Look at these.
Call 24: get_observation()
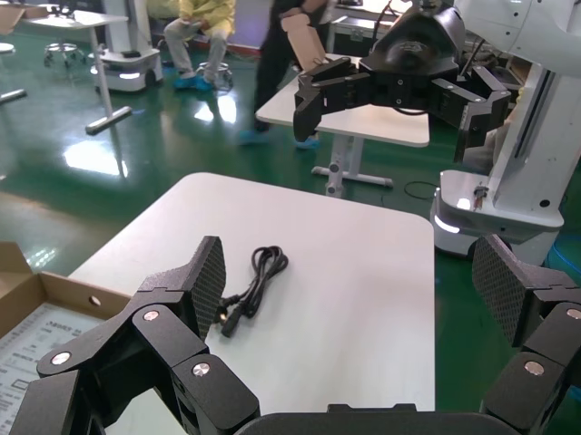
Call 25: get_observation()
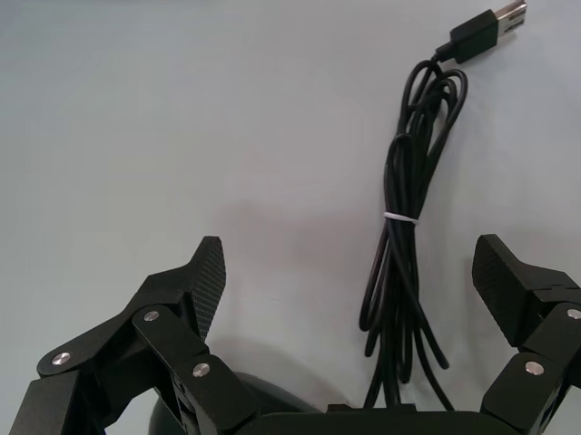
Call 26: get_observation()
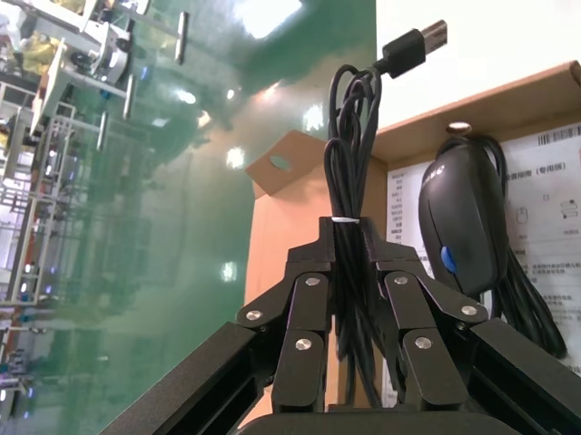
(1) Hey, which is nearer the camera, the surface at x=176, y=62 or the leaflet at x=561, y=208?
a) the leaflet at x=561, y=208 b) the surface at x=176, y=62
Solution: a) the leaflet at x=561, y=208
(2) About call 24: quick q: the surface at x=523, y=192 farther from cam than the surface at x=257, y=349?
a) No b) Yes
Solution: b) Yes
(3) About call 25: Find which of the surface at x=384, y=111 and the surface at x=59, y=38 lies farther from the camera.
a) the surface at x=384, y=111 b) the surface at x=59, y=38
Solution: b) the surface at x=59, y=38
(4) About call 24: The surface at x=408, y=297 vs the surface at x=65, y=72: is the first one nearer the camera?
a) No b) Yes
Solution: b) Yes
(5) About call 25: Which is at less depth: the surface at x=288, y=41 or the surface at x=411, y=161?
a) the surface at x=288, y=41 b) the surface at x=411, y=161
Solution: b) the surface at x=411, y=161
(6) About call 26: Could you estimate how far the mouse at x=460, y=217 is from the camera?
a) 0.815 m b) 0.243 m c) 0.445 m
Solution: b) 0.243 m
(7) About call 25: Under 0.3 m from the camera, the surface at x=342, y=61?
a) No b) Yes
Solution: b) Yes
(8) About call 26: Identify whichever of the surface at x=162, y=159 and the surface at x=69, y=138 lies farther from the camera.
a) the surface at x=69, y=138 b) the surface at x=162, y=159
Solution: a) the surface at x=69, y=138
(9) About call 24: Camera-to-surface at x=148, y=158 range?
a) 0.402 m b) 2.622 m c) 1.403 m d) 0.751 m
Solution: b) 2.622 m
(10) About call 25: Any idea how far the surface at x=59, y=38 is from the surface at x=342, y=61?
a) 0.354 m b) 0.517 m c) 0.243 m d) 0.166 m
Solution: d) 0.166 m
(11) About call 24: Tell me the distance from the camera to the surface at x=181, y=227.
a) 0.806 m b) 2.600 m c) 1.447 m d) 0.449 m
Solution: a) 0.806 m
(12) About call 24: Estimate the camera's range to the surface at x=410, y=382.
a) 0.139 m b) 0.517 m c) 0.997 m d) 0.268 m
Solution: b) 0.517 m
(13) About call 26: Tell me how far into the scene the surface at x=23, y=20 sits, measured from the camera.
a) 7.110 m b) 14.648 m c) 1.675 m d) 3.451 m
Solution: d) 3.451 m
